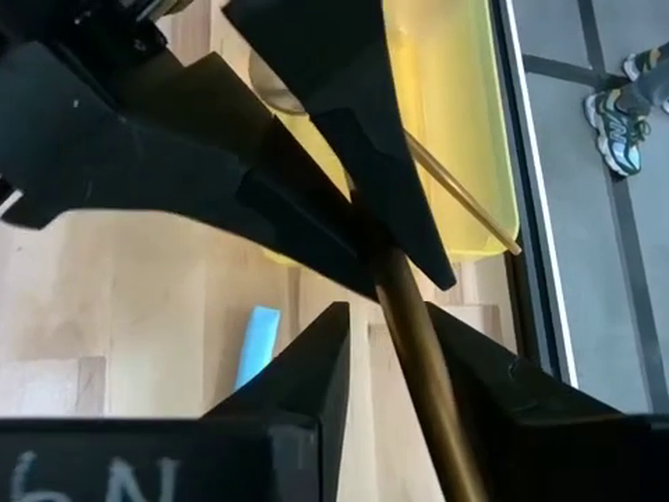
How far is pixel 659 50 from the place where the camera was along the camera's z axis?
1545 millimetres

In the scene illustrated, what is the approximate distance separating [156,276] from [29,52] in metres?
0.181

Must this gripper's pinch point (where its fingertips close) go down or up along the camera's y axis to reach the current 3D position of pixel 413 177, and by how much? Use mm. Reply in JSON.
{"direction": "up", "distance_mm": 31}

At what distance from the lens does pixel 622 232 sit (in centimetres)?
144.6

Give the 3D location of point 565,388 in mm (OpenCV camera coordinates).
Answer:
(35, 21, 67)

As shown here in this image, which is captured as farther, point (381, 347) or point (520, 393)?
point (381, 347)

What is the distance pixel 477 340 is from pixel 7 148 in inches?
3.39

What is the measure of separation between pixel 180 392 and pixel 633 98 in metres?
1.806

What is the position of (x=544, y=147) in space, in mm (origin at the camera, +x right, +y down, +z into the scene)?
(683, -338, 1445)

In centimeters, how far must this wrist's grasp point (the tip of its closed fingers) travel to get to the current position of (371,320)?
15.1

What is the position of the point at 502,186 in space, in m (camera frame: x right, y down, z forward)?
(0.085, -0.033, 0.227)

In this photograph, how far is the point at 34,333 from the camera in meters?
0.213

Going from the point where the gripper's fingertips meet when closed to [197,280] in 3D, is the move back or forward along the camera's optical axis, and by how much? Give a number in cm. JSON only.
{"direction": "forward", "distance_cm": 12.9}

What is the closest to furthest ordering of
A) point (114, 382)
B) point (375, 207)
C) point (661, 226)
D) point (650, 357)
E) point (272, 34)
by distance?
point (272, 34), point (375, 207), point (114, 382), point (650, 357), point (661, 226)

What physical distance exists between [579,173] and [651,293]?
449 millimetres

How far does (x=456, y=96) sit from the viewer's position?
0.882 feet

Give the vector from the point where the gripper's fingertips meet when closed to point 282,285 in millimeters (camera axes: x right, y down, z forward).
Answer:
(-42, 1, 140)

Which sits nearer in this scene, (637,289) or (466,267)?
(466,267)

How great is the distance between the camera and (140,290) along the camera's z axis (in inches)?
9.05

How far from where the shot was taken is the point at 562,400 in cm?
6.3

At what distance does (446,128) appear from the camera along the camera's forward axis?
0.904ft

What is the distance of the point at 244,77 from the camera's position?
27.5 centimetres

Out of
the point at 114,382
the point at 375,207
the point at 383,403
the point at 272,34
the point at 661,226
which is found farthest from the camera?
the point at 661,226

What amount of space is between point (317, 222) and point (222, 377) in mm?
165

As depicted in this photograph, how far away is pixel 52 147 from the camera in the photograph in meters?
0.072
